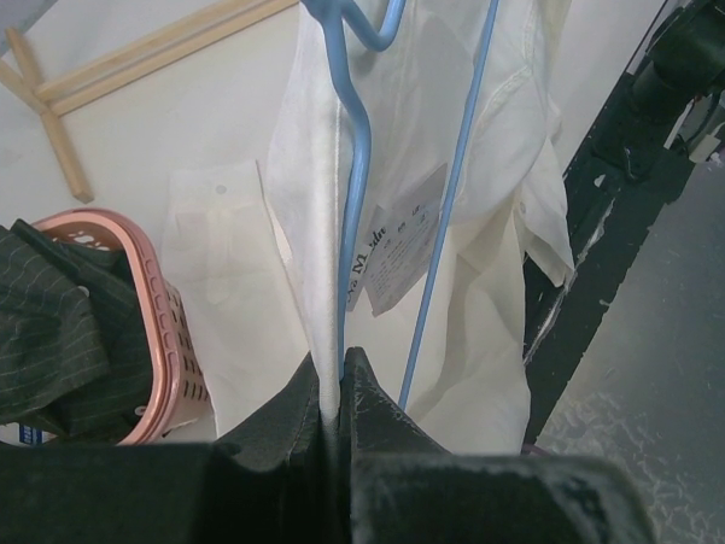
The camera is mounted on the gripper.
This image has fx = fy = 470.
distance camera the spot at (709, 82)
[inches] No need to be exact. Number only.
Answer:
18
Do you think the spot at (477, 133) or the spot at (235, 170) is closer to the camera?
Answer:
spot at (477, 133)
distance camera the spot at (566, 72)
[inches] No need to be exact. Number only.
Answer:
23
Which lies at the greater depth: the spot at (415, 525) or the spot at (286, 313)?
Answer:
spot at (286, 313)
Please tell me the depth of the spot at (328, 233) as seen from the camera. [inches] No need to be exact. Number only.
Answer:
4
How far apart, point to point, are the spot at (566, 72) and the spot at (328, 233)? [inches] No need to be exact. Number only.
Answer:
24
